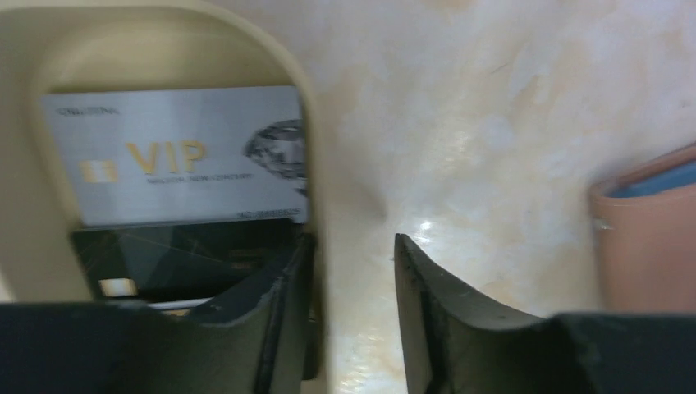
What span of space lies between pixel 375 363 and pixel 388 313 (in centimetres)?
3.6

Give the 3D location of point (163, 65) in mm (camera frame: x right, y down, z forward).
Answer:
(-68, -47, 127)

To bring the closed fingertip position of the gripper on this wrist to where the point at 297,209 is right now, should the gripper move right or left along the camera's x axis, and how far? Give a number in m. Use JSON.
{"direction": "left", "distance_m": 0.024}

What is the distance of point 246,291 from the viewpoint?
0.086 meters

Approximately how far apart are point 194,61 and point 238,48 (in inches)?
0.67

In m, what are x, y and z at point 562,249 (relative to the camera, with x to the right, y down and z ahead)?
(0.104, 0.026, 0.175)

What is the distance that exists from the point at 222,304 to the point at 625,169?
0.176 meters

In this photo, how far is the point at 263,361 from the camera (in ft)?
0.214

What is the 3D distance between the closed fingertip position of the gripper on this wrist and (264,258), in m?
0.039

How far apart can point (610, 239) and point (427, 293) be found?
0.131 meters

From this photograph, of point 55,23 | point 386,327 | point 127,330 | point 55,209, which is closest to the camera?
point 127,330

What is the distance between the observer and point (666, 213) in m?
0.162

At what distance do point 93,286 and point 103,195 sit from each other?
41 mm

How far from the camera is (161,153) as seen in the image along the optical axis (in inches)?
5.34

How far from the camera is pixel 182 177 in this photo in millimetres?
139

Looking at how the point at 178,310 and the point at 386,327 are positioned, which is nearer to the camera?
the point at 178,310

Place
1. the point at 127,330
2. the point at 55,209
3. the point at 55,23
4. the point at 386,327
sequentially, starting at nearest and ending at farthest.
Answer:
the point at 127,330, the point at 55,23, the point at 55,209, the point at 386,327

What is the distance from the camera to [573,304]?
190 mm

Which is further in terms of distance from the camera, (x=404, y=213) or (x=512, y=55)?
(x=404, y=213)

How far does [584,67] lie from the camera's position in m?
0.139

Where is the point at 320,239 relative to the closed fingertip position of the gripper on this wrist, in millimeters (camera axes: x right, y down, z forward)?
(-15, 0, 12)

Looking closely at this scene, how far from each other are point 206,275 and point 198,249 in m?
0.012

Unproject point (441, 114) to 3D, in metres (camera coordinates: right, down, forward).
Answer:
(0.035, -0.033, 0.142)

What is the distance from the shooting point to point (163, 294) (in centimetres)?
15.1

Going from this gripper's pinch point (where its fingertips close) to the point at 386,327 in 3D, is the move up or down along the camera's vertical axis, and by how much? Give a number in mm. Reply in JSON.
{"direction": "down", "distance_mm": 50}

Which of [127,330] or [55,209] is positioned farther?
[55,209]

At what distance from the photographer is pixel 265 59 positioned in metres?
0.129
